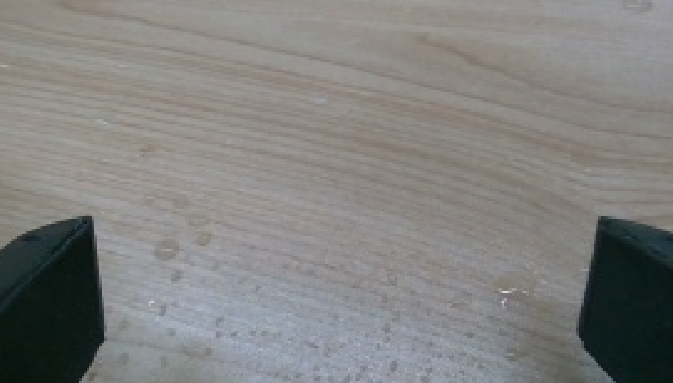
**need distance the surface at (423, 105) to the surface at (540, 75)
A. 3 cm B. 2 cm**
A.

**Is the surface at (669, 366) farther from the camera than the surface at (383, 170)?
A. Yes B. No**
B.

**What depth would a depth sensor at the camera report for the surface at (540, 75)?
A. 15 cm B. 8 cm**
A.

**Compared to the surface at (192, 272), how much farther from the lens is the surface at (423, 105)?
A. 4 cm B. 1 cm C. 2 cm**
C.

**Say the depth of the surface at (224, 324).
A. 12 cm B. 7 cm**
A.

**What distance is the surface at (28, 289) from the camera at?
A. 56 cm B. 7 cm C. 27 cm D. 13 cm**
B.

